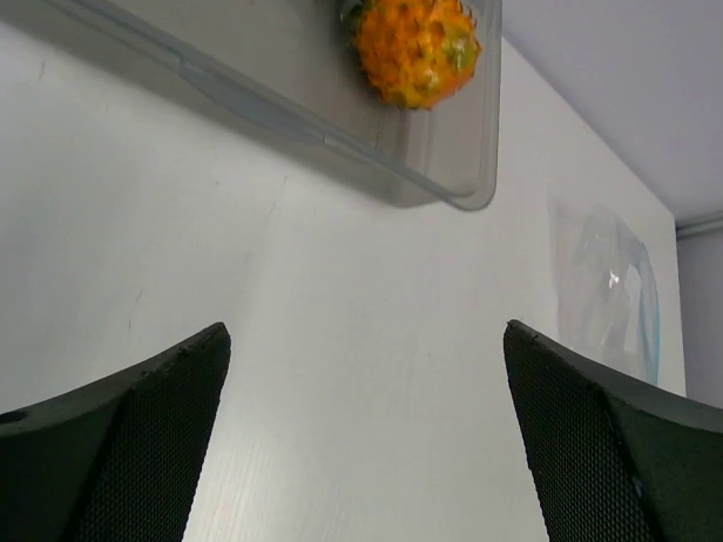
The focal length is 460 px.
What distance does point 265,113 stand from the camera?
0.354m

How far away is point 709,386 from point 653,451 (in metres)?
0.946

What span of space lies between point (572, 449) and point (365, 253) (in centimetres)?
30.0

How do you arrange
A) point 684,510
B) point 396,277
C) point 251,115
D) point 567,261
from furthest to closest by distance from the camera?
point 567,261
point 396,277
point 251,115
point 684,510

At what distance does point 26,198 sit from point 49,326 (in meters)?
0.071

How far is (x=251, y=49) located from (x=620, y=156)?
2.321 feet

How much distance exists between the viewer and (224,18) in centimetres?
34.7

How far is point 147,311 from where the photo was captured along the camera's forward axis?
27.9 centimetres

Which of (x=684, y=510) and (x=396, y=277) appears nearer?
(x=684, y=510)

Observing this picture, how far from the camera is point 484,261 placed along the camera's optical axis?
19.25 inches

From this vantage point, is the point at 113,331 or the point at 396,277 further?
the point at 396,277

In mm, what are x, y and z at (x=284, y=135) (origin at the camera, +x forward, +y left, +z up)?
(361, 61, 107)

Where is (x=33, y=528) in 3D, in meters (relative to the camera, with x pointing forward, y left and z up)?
(0.068, 0.048, -0.038)

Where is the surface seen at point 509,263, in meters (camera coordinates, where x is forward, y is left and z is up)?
(0.517, -0.167, 0.010)

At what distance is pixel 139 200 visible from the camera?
286 millimetres

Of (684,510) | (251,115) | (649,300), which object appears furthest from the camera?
(649,300)

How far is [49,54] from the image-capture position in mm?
270

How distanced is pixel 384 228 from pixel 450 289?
96 millimetres

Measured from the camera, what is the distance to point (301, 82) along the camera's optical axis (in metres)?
0.380

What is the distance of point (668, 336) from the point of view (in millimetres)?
768

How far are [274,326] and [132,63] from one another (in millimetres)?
196

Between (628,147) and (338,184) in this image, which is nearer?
(338,184)

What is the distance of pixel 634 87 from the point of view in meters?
0.672
